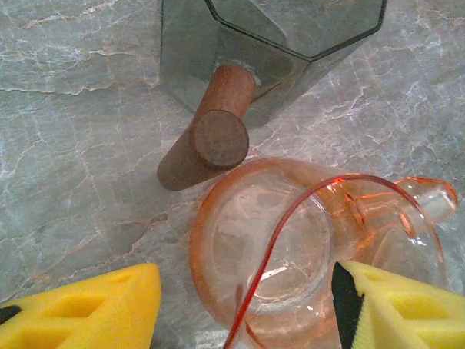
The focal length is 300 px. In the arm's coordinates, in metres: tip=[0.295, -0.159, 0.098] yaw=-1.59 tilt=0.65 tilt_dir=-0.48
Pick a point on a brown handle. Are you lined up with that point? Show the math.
Brown handle: pixel (212, 145)
Where the gripper would land, going straight down: (200, 242)
Gap right in the picture ≈ -0.013 m (measured parallel to the ground, though from here the point appears right of the landing spot)
Gap up in the picture ≈ 0.040 m
Picture right, in the arm's axes = (cos(yaw), sin(yaw)) = (cos(-1.59), sin(-1.59)) = (-0.019, -1.000)
Picture up, in the arm's axes = (-sin(yaw), cos(yaw)) = (1.000, -0.019)
Move = gap right × picture right + gap up × picture up = -0.013 × (-0.019, -1.000) + 0.040 × (1.000, -0.019) = (0.040, 0.012) m
New position = tip + move = (0.295, -0.159) + (0.040, 0.012) = (0.335, -0.147) m
Length of the move = √(0.040² + 0.012²) = 0.042 m
Lined up (within 0.02 m)? 0.042 ≥ 0.02, so no
